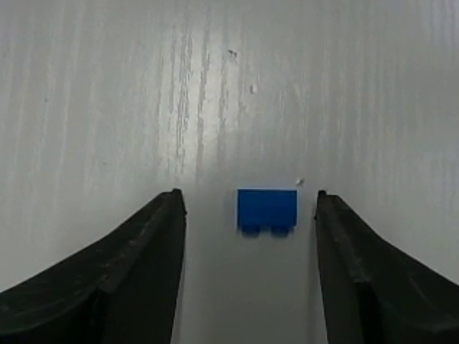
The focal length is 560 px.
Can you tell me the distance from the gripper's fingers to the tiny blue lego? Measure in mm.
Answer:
4
